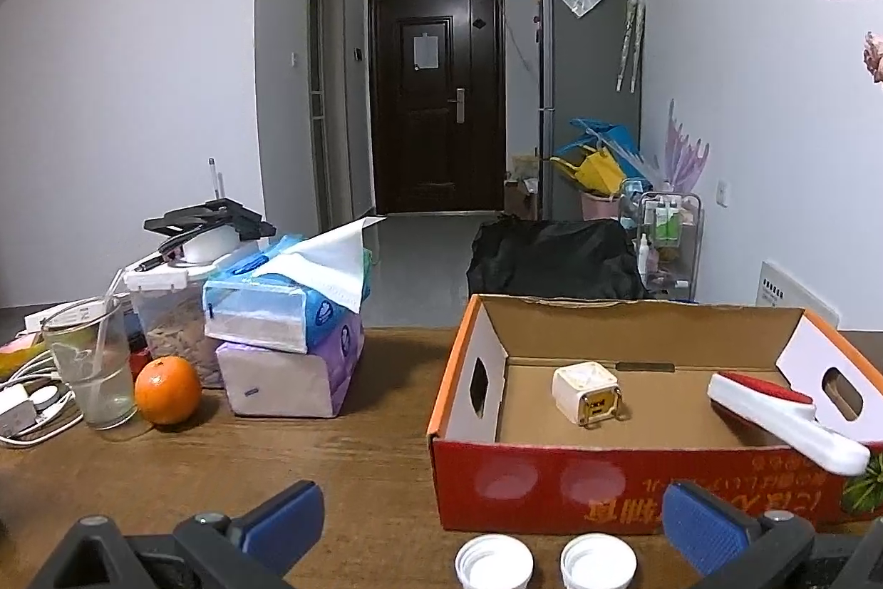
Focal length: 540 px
Q1. Between saying the small white charger cube at (586, 392) is on the photo's right and saying it is on the photo's left, which is the mistake, the first or the second?
a) the second
b) the first
A1. a

Q2. Which way, right or left, should the robot turn its wrist to bring the small white charger cube at (586, 392) to the middle of the picture?
a) right
b) left
A2. a

